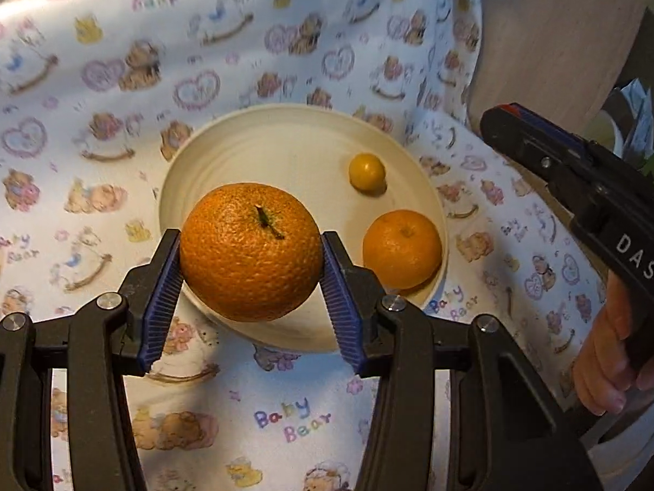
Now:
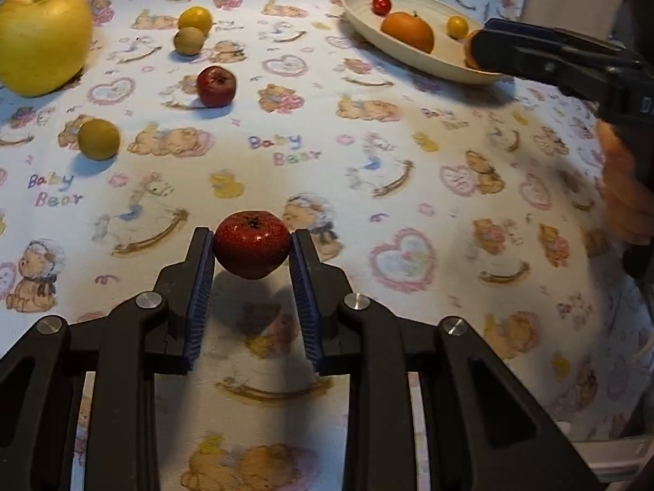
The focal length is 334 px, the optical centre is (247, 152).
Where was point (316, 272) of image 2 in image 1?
on the gripper
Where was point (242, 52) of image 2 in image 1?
hidden
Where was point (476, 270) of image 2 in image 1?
out of view
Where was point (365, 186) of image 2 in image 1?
out of view
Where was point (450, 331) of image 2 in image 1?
on the gripper
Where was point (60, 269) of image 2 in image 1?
out of view
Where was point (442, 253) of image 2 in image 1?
out of view
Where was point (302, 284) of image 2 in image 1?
on the gripper
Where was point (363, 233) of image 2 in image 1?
out of view
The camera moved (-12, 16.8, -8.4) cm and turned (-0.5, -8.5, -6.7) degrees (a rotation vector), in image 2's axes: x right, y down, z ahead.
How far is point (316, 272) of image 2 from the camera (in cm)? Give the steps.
Match in image 1: it moves with the camera, so can't triangulate
Depth ≈ 9.1 cm
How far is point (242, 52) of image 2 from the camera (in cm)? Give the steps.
Match in image 1: hidden, so can't triangulate
Depth ≈ 26.0 cm
